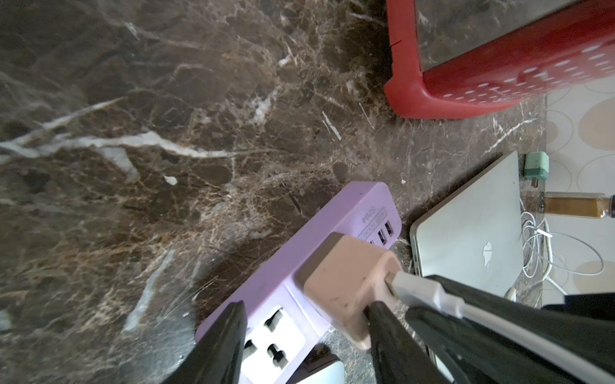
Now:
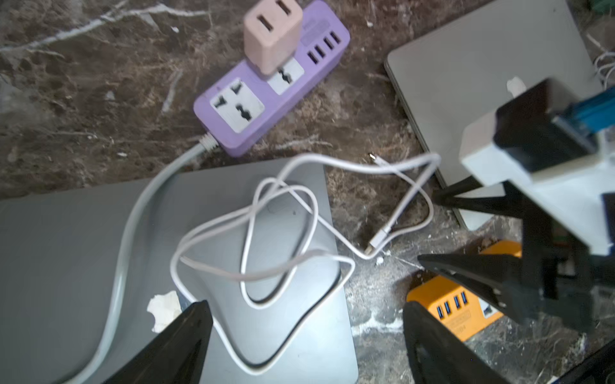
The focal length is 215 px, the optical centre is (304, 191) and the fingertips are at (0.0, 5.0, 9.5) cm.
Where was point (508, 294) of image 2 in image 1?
out of view
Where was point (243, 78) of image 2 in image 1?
[285, 306]
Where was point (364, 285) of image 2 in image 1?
out of view
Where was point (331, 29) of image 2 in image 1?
[387, 220]
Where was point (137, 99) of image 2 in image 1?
[70, 318]
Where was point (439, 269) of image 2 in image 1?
out of view
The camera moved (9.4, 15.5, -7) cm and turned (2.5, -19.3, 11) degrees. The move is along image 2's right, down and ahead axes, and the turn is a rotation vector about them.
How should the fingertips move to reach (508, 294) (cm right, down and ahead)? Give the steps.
In image 1: out of view, so can't triangulate
Estimated depth ≈ 13.9 cm
Right of the camera ≈ 13.3 cm
Down from the camera ≈ 6.3 cm
Offset = (right, down, depth) - fingertips = (13.3, 6.3, 13.9) - (0.0, 5.0, 9.5) = (13.3, 1.3, 4.4) cm
Would the fingertips close on that exact spot? no
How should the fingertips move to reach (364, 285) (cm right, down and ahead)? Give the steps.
In image 1: out of view, so can't triangulate
Estimated depth ≈ 22.9 cm
Right of the camera ≈ 6.3 cm
Down from the camera ≈ 9.4 cm
Offset = (right, down, depth) - fingertips = (6.3, 9.4, 22.9) - (0.0, 5.0, 9.5) = (6.3, 4.4, 13.4) cm
Would the fingertips close on that exact spot? no
